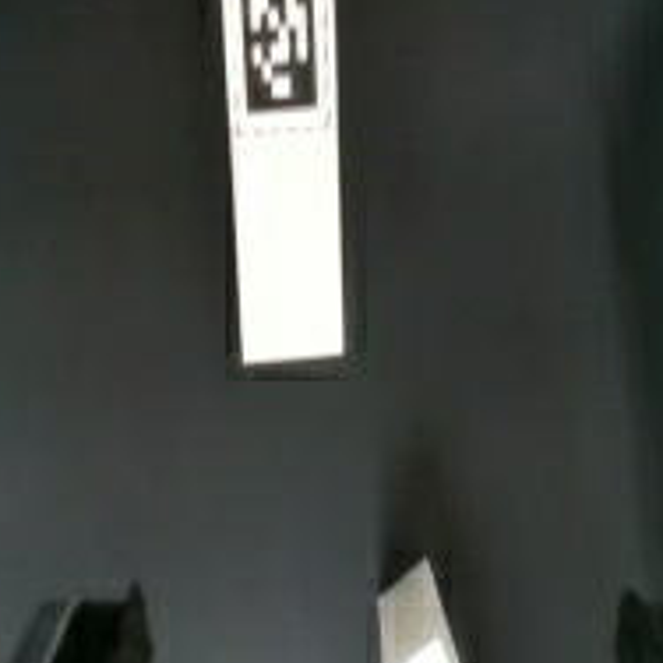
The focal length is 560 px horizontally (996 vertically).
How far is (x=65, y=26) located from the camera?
185 millimetres

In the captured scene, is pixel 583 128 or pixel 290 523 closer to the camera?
pixel 583 128

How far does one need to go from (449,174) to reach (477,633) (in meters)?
0.10

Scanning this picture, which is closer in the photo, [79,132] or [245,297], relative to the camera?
[245,297]

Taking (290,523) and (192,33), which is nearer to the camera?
(192,33)

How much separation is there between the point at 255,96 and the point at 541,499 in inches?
5.12

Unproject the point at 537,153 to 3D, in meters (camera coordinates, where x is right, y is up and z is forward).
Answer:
(0.069, 0.034, 0.186)

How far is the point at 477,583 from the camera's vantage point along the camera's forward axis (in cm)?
20.8

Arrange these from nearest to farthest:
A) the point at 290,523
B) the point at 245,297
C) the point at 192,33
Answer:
the point at 245,297 → the point at 192,33 → the point at 290,523

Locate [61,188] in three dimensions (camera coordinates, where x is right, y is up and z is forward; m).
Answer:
(-0.091, 0.027, 0.192)

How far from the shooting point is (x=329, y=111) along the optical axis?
15.6 centimetres

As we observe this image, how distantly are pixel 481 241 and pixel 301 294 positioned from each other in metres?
0.07

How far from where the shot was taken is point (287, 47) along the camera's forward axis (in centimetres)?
15.4

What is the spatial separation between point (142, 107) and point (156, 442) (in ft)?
0.22

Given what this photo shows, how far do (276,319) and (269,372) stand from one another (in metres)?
0.04

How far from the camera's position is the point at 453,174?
0.19 meters

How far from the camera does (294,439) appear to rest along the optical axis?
20.2 centimetres

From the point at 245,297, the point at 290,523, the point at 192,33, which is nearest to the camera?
the point at 245,297

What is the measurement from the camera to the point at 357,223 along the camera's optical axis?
191mm

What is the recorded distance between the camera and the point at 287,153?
158 mm

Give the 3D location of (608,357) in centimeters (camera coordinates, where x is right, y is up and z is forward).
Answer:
(9.8, -0.5, 19.5)

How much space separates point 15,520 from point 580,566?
0.688ft

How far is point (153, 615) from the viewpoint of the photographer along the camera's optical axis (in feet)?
0.70
